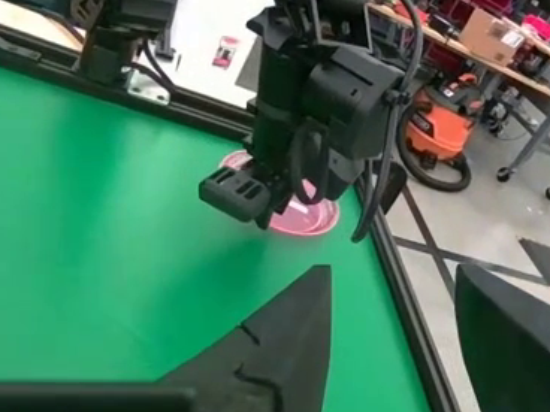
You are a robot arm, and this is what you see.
Q1. How much distance separates the camera from pixel (195,35)?
A1. 2.36 metres

Q2. Estimate the true distance between pixel (195,35) and pixel (513,199).
A2. 2.51 metres

Q3. Depth-wise, how much farther is pixel (196,138) than pixel (144,172)?
A3. 0.09 metres

Q4. Which of these two is further from the camera: pixel (33,45), pixel (513,199)?
A4. Pixel (513,199)

Q5. Give me the depth of pixel (529,47).
A5. 3.26 metres

Q6. Estimate depth: pixel (504,236).
A6. 2.88 metres

Q7. For the log: distance between pixel (504,236) and pixel (196,138)?
A7. 2.73 metres

